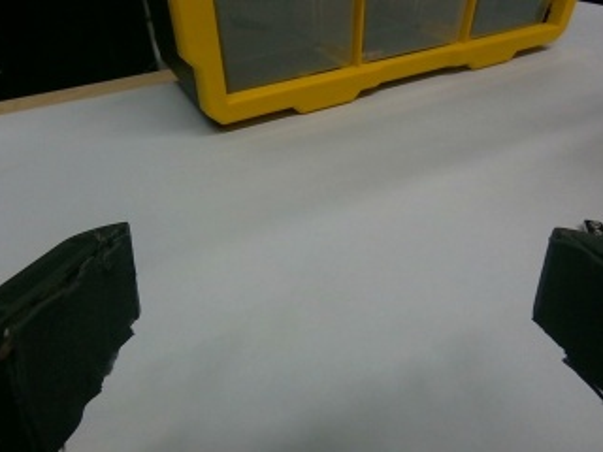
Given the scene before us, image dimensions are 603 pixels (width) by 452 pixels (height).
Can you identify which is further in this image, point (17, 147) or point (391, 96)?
point (391, 96)

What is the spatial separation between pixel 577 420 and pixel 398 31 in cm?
31.1

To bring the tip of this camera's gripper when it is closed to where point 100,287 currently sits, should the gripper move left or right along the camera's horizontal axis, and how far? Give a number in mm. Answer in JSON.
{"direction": "left", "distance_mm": 45}

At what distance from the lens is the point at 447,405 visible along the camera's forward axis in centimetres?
15.2

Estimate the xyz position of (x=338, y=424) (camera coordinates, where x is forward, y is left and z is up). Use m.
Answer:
(0.148, -0.013, -0.072)

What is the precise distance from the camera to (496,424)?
14.6 cm

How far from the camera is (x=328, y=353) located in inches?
6.69

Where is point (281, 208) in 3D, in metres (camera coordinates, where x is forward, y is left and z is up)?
(0.243, 0.012, 0.011)

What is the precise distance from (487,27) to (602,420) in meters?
0.365

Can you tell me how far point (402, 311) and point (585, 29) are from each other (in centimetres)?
50.2

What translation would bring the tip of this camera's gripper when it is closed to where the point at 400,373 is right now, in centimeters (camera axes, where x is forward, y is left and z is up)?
(4.8, -3.1, -5.1)

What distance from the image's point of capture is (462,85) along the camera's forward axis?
1.221 feet

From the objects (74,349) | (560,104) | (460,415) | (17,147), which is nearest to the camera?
(74,349)

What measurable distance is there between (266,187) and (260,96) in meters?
0.088

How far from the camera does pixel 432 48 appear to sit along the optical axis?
37.5cm

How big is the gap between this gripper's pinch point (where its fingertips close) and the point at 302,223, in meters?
0.120

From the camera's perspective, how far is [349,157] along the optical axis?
28.5cm

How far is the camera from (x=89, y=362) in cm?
7.2

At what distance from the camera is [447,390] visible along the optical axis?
0.156m

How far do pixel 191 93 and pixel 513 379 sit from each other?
298 mm

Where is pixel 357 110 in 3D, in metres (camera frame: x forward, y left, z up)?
(0.340, -0.046, 0.096)

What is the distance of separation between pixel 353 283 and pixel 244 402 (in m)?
0.075

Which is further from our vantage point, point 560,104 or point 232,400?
point 560,104

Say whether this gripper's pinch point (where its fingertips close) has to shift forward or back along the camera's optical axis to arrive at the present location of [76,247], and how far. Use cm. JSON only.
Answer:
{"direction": "back", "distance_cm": 3.8}

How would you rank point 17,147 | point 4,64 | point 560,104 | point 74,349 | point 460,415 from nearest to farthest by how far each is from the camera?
point 74,349
point 460,415
point 17,147
point 560,104
point 4,64

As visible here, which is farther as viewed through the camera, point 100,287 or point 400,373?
point 400,373

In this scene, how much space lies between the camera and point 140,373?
6.46 inches
